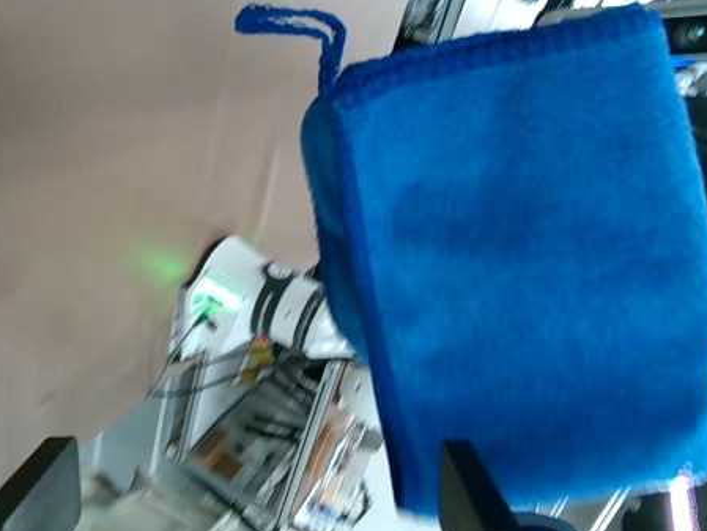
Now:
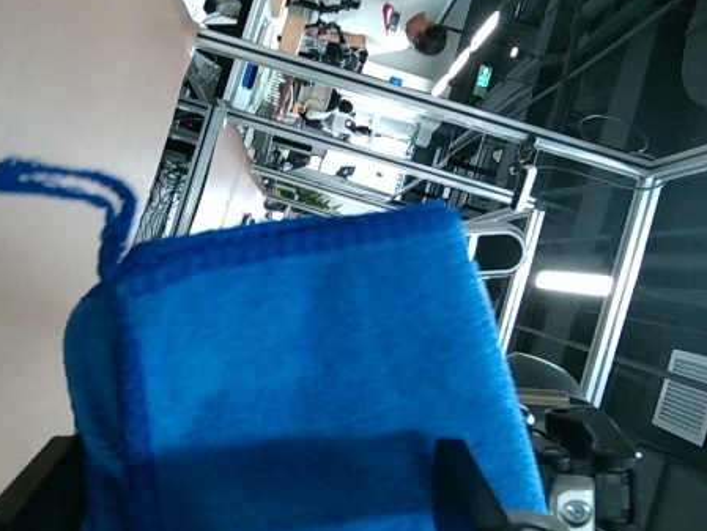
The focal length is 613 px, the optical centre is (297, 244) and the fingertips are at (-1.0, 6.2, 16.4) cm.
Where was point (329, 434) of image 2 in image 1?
[509, 219]
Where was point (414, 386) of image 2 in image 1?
[591, 181]
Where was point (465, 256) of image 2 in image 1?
[656, 59]
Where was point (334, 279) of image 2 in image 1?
[518, 87]
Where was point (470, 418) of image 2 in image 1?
[643, 209]
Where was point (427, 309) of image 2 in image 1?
[608, 112]
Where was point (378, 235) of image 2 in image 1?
[563, 45]
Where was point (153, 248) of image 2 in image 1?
[360, 69]
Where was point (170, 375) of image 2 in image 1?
[376, 169]
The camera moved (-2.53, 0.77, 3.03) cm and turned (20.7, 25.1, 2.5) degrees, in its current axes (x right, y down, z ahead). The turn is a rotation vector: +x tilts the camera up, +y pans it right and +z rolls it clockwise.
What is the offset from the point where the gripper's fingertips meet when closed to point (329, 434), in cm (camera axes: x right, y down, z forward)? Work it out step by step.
Same point in image 1: (509, 219)
Lens distortion: small
With the camera's turn undone = (509, 219) rotated by (-20.7, -25.1, -2.5) degrees = (237, 443)
Parallax in x = 237 − 329 = -92 px
Pixels from centre = 237 − 297 = -60 px
Depth = (focal length × move right − pixels from centre × move ahead) / parallax = (613 × (-2.53) − (-60) × 3.03) / (-92) = (-1550.89 − (-181.8)) / (-92) = -1369.09 / (-92) = 14.9 cm
Right of the camera = (x − centre x) × depth / focal length = (329 − 297) × 14.9 / 613 = 0.8 cm
Down from the camera = (y − centre y) × depth / focal length = (434 − 244) × 14.9 / 613 = 4.6 cm
From the fingertips = (right, down, depth) − fingertips = (0.8, 4.6, 14.9) − (-1.0, 6.2, 16.4) = (1.8, -1.6, -1.5) cm
If I closed now, would that point be between the fingertips? maybe
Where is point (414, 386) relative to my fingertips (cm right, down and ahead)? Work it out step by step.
Same point in image 1: (591, 181)
Lens distortion: small
With the camera's turn undone = (591, 181) rotated by (-20.7, -25.1, -2.5) degrees = (306, 399)
Parallax in x = 306 − 414 = -108 px
Pixels from centre = 306 − 297 = 9 px
Depth = (focal length × move right − pixels from centre × move ahead) / parallax = (613 × (-2.53) − 9 × 3.03) / (-108) = (-1550.89 − 27.27) / (-108) = -1578.16 / (-108) = 14.6 cm
Right of the camera = (x − centre x) × depth / focal length = (414 − 297) × 14.6 / 613 = 2.8 cm
Down from the camera = (y − centre y) × depth / focal length = (386 − 244) × 14.6 / 613 = 3.4 cm
From the fingertips = (right, down, depth) − fingertips = (2.8, 3.4, 14.6) − (-1.0, 6.2, 16.4) = (3.8, -2.8, -1.8) cm
If I closed now, would that point be between the fingertips? no
